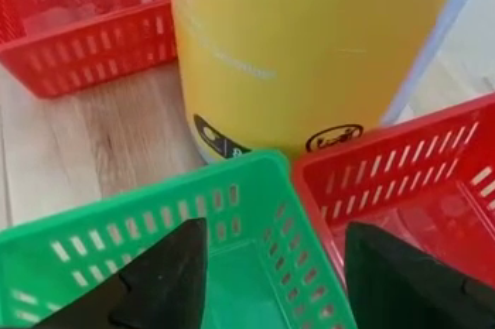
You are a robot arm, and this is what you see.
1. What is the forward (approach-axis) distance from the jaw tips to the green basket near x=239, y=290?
About 3.0 in.
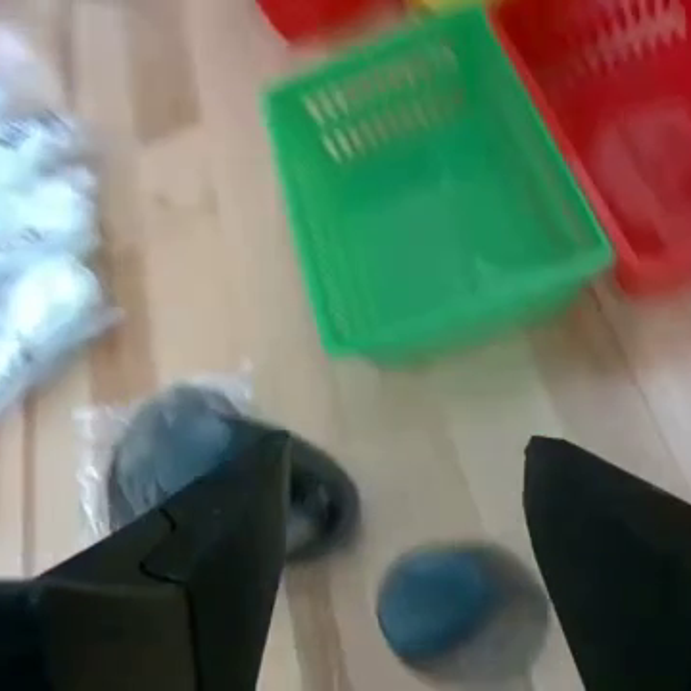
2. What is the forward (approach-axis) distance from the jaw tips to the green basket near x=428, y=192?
About 9.1 in.
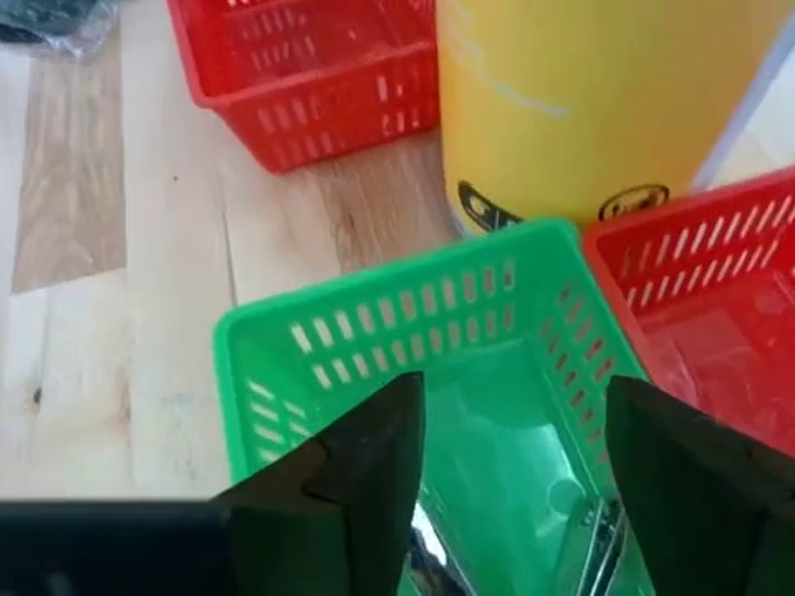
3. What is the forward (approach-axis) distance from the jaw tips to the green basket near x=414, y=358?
About 3.5 in.
